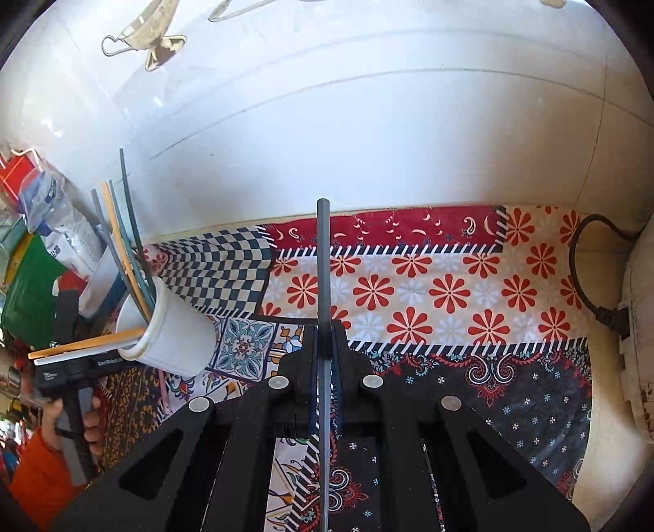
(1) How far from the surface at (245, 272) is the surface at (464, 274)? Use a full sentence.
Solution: A straight line from the surface at (464, 274) to the surface at (245, 272) would be 24.8 cm long.
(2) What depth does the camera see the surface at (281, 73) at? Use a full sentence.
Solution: Relative to the camera, the surface at (281, 73) sits at a depth of 13.7 cm.
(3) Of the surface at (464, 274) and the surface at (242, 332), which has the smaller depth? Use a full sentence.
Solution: Measured from the camera, the closer of the surface at (464, 274) and the surface at (242, 332) is the surface at (464, 274).
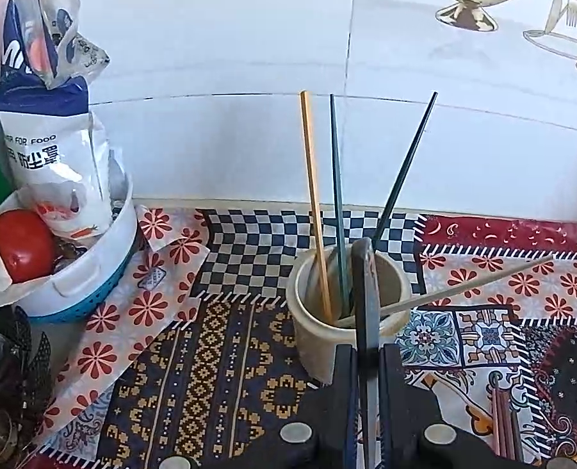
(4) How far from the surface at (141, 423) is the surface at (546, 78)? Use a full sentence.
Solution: A straight line from the surface at (546, 78) to the surface at (141, 423) would be 48.1 cm long.
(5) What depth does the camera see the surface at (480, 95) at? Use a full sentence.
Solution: Relative to the camera, the surface at (480, 95) sits at a depth of 31.7 cm.
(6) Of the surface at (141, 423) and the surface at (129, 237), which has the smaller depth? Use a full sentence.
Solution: Measured from the camera, the closer of the surface at (141, 423) and the surface at (129, 237) is the surface at (141, 423).
